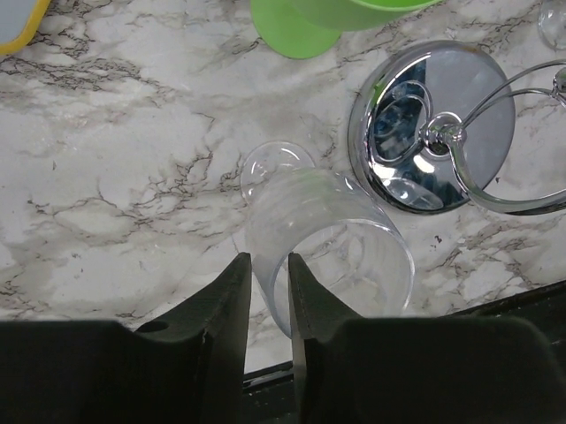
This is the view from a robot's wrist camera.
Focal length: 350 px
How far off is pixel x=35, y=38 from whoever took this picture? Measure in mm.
About 238 millimetres

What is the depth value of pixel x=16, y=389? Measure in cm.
About 3.0 centimetres

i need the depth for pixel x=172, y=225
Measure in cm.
About 29.4 centimetres

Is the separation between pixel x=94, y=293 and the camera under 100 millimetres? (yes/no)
No

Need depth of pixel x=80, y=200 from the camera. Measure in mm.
About 276 millimetres

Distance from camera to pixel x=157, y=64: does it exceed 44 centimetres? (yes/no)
No

